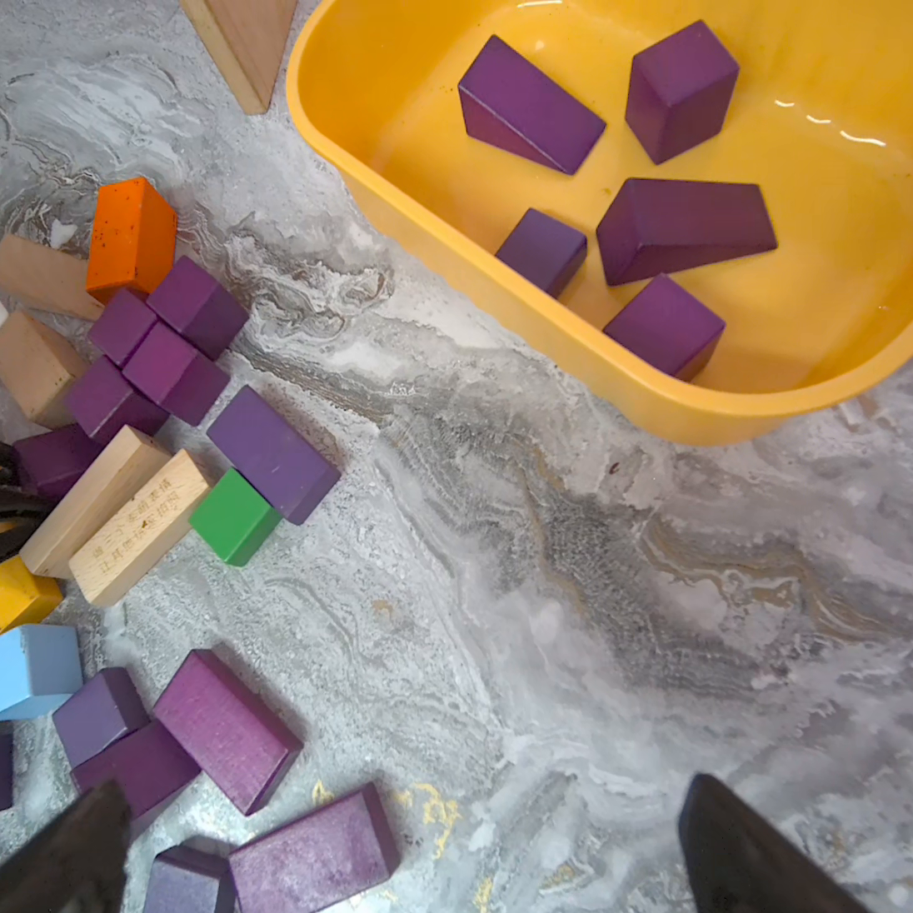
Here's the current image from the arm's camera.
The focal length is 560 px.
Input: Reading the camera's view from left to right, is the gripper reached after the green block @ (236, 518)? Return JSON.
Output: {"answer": "yes"}
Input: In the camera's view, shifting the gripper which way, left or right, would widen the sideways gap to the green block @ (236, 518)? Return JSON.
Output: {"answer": "right"}
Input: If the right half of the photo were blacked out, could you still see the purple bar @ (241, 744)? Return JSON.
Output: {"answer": "yes"}
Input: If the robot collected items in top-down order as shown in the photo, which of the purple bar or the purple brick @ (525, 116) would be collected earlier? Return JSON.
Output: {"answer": "the purple brick"}
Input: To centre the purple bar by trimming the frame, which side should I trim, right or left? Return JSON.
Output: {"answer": "right"}
